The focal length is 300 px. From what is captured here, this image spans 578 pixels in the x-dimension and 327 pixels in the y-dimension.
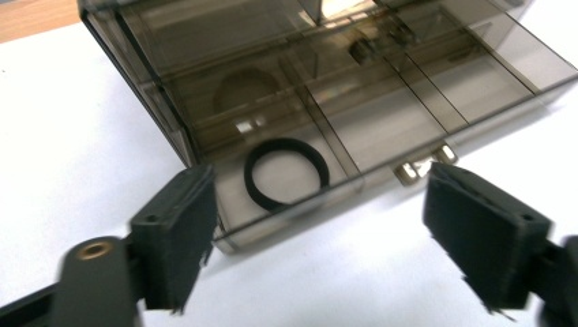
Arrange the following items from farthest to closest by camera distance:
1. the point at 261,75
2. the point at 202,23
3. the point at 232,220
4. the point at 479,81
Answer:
the point at 479,81 → the point at 232,220 → the point at 261,75 → the point at 202,23

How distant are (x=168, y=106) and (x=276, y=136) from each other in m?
0.072

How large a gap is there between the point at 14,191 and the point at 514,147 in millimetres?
304

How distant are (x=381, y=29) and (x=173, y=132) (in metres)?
0.115

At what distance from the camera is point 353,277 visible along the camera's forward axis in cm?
15.0

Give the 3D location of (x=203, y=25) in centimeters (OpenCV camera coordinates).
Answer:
(-3.1, -5.1, 10.7)

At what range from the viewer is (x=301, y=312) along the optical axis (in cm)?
14.3

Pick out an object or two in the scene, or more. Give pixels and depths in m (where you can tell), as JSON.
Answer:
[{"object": "box", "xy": [476, 67], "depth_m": 0.212}, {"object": "black ring", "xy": [286, 175]}]

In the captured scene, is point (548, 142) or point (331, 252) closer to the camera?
point (331, 252)

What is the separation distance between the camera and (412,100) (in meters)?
0.200

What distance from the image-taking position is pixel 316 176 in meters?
0.174

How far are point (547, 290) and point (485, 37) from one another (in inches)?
8.15

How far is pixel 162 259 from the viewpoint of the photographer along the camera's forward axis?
0.062m

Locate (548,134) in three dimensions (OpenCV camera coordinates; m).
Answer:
(0.166, -0.019, 0.187)

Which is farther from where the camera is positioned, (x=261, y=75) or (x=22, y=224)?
(x=22, y=224)

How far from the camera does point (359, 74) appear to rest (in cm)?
19.6

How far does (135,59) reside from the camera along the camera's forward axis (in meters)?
0.107

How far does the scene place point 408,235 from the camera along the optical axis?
15.9 cm
